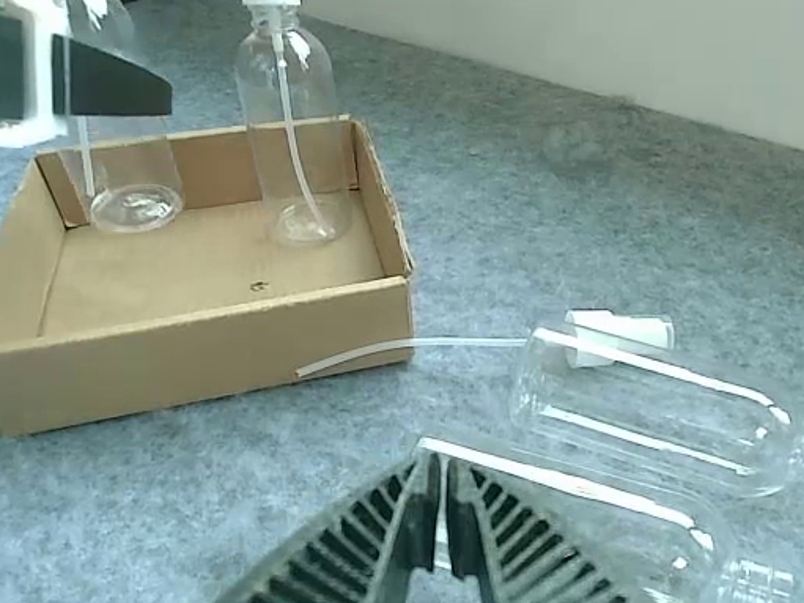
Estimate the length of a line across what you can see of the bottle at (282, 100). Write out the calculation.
Actual size ≈ 4.0 cm
Edge pixels: (242, 109), (335, 89)
Apparent size = √((335 − 242)² + (109 − 89)²) = 95 px
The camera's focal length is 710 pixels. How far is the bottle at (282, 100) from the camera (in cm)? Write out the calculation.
Distance = focal length × actual size / apparent size = 710 × 4.0 / 95 = 29.9 cm
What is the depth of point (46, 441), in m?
0.26
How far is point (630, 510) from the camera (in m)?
0.23
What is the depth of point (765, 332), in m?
0.30
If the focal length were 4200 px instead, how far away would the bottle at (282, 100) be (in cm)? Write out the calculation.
Distance = focal length × actual size / apparent size = 4200 × 4.0 / 95 = 176.8 cm
